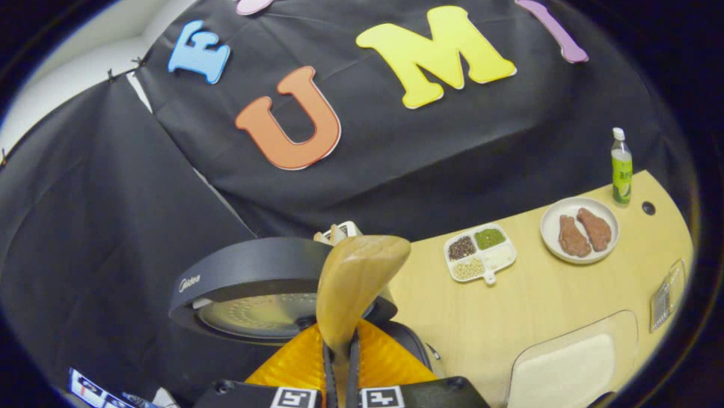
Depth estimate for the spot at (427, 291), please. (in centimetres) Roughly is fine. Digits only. 51
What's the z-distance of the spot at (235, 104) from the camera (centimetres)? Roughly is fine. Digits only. 59
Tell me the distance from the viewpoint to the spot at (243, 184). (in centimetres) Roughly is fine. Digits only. 70
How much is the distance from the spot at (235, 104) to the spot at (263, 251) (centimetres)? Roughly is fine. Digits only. 66
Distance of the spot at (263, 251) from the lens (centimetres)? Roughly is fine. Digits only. 15
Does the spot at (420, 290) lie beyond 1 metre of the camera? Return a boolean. false
